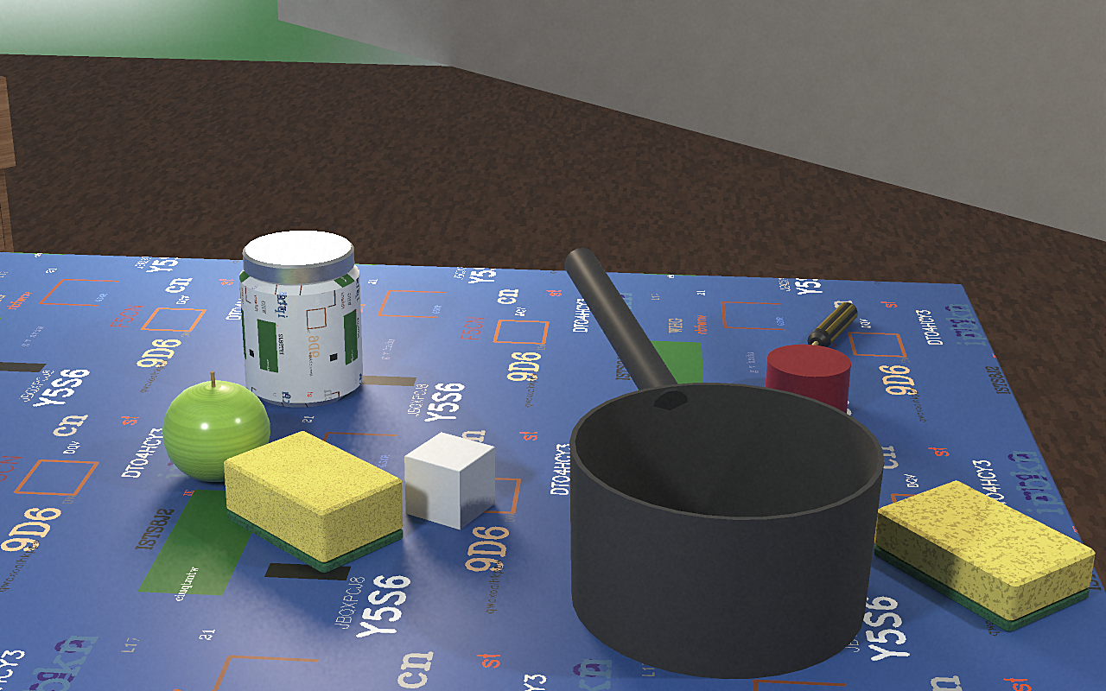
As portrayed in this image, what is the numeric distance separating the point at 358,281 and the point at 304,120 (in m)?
3.780

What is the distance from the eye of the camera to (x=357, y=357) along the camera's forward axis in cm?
119.1

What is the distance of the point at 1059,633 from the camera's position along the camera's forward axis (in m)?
0.919

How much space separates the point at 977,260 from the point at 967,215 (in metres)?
0.334

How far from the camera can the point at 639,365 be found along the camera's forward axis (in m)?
1.010

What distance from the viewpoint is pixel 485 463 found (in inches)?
40.48

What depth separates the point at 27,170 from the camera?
436.4 cm

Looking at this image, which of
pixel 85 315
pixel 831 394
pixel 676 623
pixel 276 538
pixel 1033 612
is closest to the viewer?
pixel 676 623

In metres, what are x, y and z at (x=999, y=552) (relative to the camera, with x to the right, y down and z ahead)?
(0.249, 0.116, 0.938)

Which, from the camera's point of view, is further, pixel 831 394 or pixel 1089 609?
pixel 831 394

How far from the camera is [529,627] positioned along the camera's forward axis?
918 millimetres

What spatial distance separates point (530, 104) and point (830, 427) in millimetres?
4176

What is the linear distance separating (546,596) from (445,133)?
388.6 cm

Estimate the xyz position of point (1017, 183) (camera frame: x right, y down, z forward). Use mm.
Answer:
(1127, -393, 4077)

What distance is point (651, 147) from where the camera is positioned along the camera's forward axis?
4645 millimetres

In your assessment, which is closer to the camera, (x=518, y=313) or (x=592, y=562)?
(x=592, y=562)

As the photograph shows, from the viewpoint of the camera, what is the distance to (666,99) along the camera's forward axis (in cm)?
485.3
